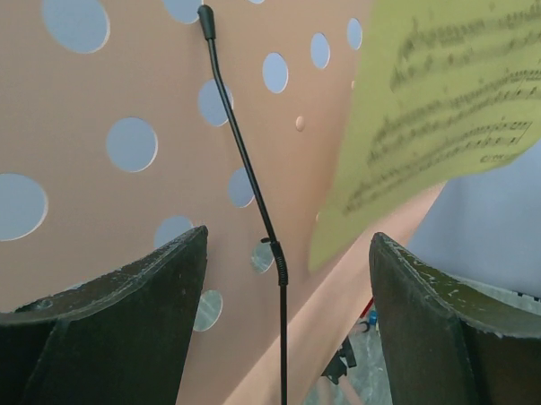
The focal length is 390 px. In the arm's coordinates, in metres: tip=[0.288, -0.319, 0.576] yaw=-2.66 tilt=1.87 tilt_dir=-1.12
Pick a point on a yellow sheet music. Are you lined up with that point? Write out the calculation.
Yellow sheet music: at (493, 73)
Where the gripper would land, going straight down: (310, 382)
Error right in the picture ≈ 0.106 m
Error up in the picture ≈ 0.086 m
Picture right, in the arm's axes = (cos(yaw), sin(yaw)) = (cos(-2.66), sin(-2.66)) = (-0.886, -0.463)
Picture up, in the arm's axes = (-sin(yaw), cos(yaw)) = (0.463, -0.886)
Move = error right · picture right + error up · picture up = 0.106 · (-0.886, -0.463) + 0.086 · (0.463, -0.886) = (-0.054, -0.125) m
Goal = tip + move = (0.288, -0.319) + (-0.054, -0.125) = (0.234, -0.444) m
Length of the move = √((-0.054)² + (-0.125)²) = 0.136 m
Lined up (within 0.02 m)? 0.136 ≥ 0.02, so no
